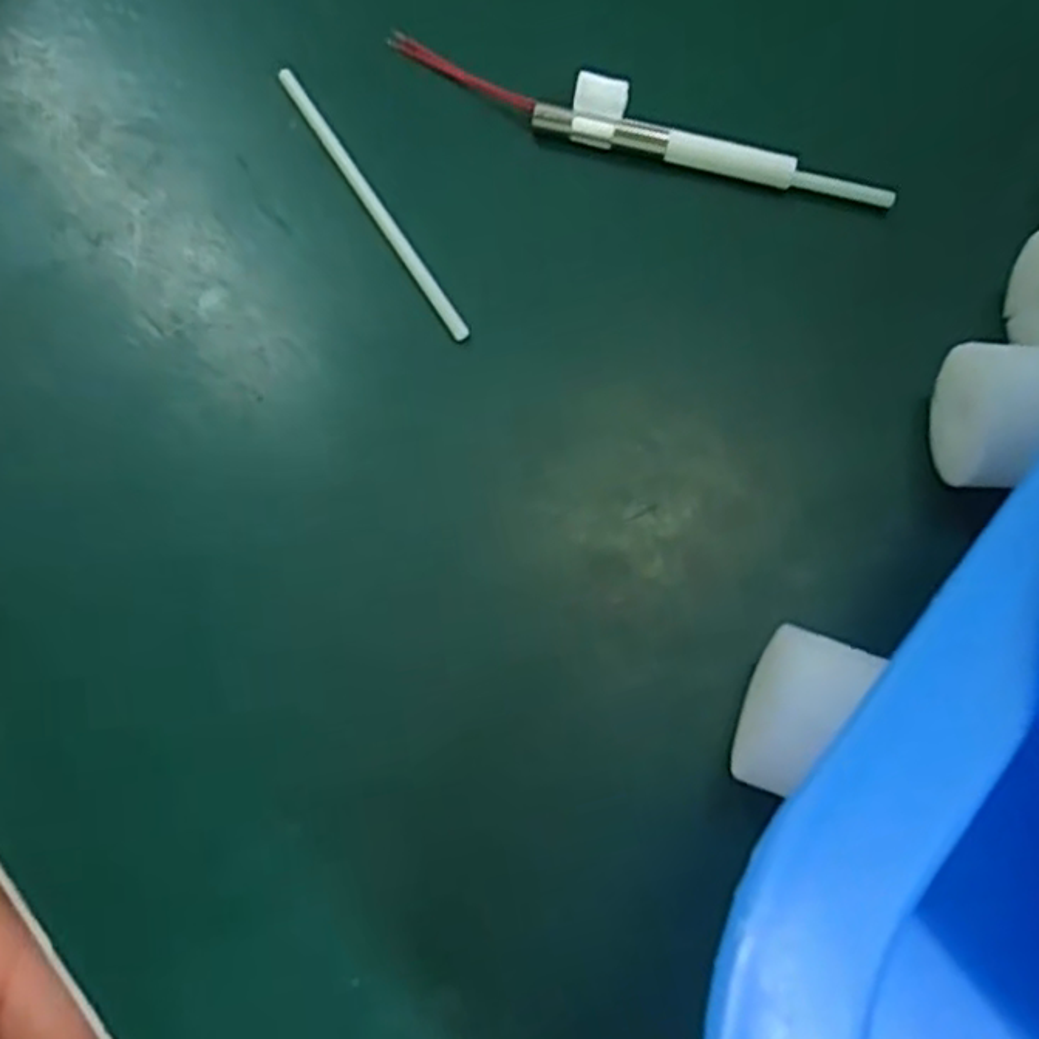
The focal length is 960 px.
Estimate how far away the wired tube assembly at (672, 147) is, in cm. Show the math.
Endpoints: (451, 80), (895, 193)
Physical size ≈ 7.7 cm
Size in pixels = √((895 - 451)² + (193 - 80)²) = 458 px
Depth = focal length × physical size / size in pixels = 960 × 7.7 / 458 = 16.1 cm
